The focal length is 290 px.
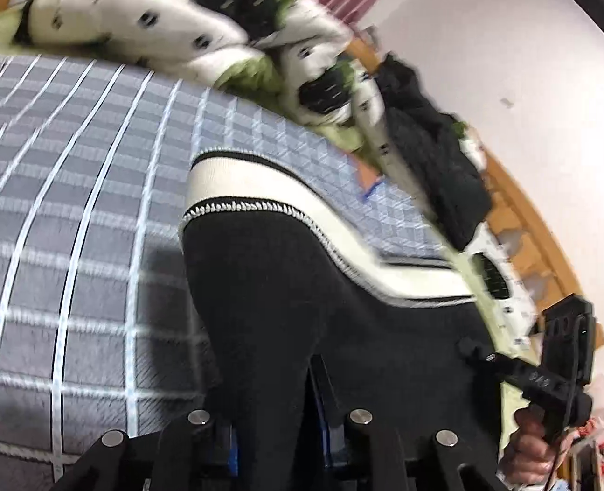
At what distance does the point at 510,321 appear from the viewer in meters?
0.748

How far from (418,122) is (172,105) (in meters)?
0.672

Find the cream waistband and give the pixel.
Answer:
(264, 183)

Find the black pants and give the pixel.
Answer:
(310, 300)

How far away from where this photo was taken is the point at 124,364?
4.75 inches

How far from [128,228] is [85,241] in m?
0.034

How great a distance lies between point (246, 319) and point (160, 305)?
0.264 feet

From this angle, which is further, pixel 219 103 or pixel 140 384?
pixel 219 103

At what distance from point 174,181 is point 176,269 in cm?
9.5

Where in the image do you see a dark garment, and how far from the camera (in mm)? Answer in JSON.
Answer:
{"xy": [436, 160], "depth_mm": 686}

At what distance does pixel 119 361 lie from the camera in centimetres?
12.0

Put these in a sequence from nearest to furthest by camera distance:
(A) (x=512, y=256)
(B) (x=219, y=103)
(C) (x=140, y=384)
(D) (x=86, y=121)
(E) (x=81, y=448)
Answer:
(E) (x=81, y=448)
(C) (x=140, y=384)
(D) (x=86, y=121)
(B) (x=219, y=103)
(A) (x=512, y=256)

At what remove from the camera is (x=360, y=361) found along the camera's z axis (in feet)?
0.521

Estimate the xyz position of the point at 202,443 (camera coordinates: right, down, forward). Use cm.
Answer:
(-2.7, 5.4, 6.2)

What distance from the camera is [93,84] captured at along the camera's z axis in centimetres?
23.5

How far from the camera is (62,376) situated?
9.3cm

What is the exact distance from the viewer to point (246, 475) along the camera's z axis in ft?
0.222

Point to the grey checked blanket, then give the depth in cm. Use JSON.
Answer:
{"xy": [48, 243], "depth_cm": 12.7}

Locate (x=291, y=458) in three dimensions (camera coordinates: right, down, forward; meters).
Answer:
(-0.002, 0.072, 0.078)

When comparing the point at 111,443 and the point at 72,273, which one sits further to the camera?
the point at 72,273

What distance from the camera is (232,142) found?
13.06 inches
